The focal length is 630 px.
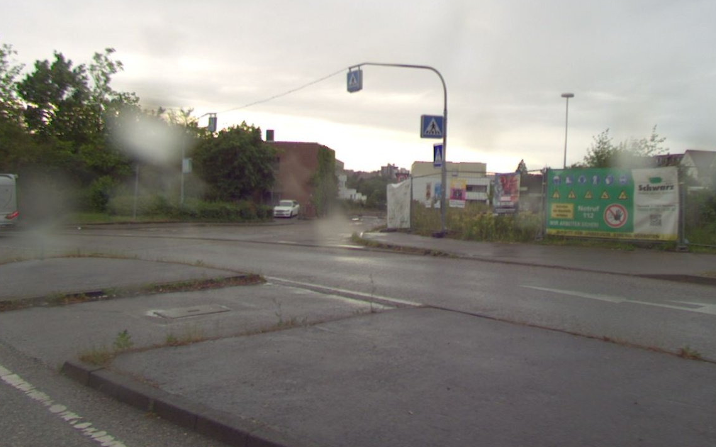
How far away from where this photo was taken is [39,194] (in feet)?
114

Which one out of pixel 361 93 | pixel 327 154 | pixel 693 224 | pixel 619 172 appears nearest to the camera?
pixel 619 172

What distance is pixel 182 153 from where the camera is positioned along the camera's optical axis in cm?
4307

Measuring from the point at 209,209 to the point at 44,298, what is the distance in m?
30.2

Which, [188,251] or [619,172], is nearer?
[619,172]

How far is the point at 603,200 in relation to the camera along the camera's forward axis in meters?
15.4

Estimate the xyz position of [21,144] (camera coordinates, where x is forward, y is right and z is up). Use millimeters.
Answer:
(41025, -21157, 4911)

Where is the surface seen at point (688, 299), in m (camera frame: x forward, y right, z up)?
(8.25, 4.46, -1.00)

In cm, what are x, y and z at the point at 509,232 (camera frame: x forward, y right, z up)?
(1733, 427, -24)

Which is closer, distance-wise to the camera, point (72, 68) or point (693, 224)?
point (693, 224)

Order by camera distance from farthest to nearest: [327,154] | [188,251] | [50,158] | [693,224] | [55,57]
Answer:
[327,154] > [55,57] > [50,158] > [188,251] > [693,224]

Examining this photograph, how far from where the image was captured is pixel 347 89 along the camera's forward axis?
2451cm

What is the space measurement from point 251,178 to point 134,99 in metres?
9.88

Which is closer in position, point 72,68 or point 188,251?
point 188,251

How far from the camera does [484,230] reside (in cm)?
1836

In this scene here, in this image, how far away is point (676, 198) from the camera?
46.5 ft

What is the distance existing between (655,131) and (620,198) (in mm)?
2636

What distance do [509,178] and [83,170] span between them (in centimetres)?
3731

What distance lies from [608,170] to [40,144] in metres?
39.1

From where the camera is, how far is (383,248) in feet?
52.4

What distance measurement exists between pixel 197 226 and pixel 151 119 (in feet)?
26.3

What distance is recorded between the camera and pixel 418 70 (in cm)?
2165

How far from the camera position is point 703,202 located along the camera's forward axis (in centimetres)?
1620
